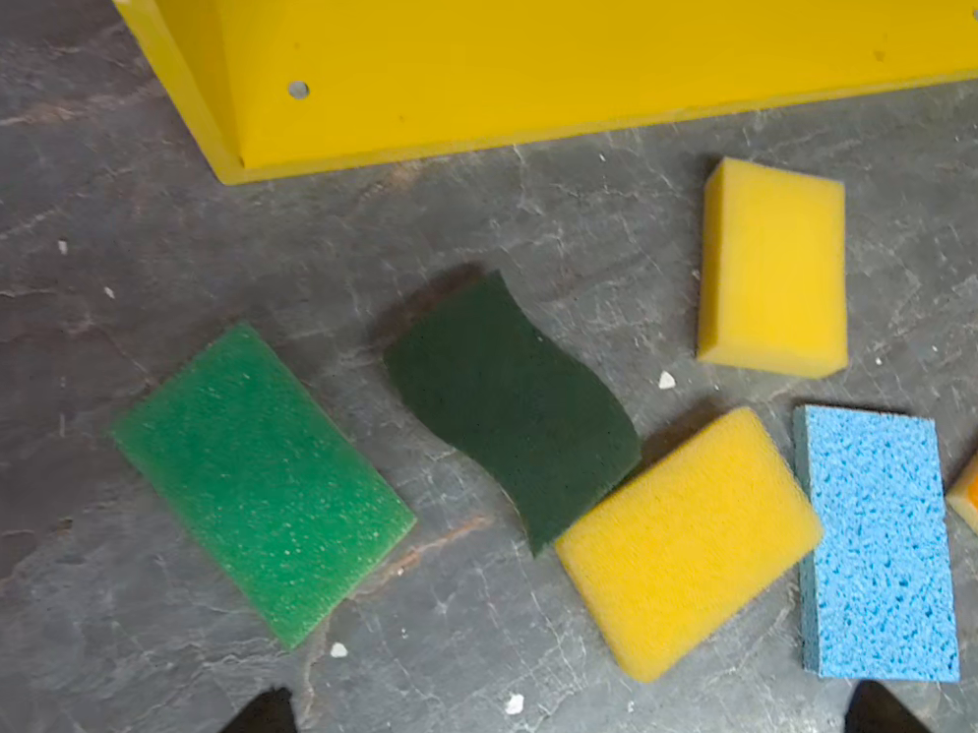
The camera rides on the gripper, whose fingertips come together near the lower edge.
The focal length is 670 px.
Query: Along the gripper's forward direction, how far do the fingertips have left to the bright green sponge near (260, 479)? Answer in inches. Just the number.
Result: 6.3
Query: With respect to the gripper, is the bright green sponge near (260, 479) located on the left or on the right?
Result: left
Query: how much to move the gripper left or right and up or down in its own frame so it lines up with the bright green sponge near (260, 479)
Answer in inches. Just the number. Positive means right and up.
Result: -5.0, -3.3
